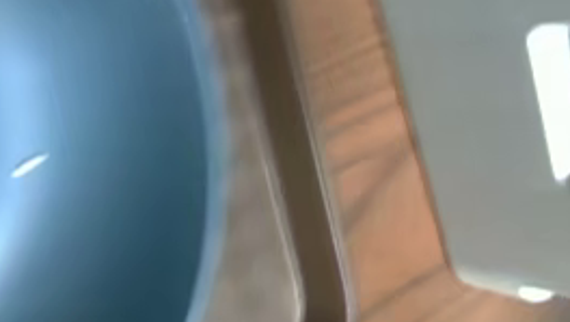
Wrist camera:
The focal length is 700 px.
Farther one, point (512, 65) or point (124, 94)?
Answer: Point (512, 65)
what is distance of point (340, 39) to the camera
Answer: 258 millimetres
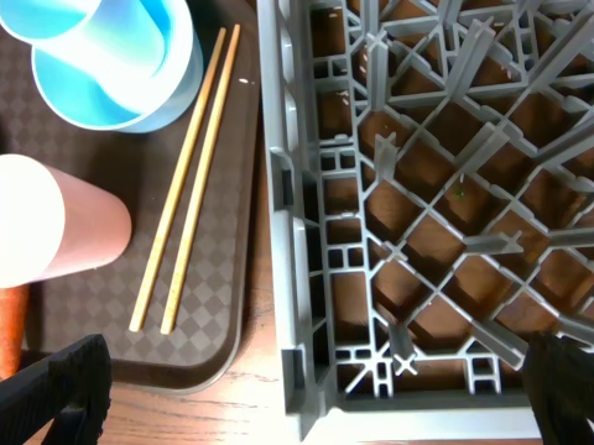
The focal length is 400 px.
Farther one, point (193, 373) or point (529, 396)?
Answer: Point (193, 373)
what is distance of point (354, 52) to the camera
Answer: 283 millimetres
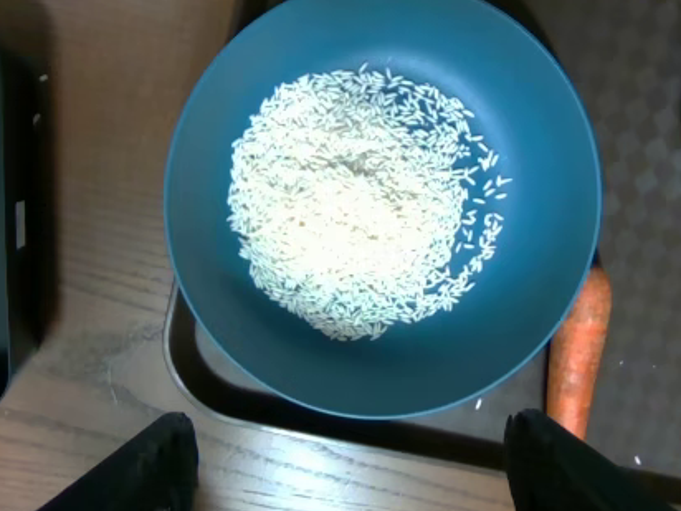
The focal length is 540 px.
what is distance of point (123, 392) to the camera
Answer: 305 millimetres
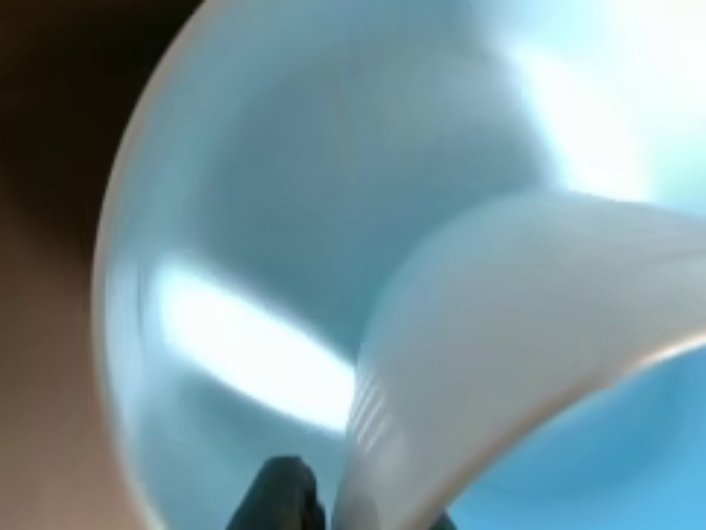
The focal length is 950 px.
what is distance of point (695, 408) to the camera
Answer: 159 millimetres
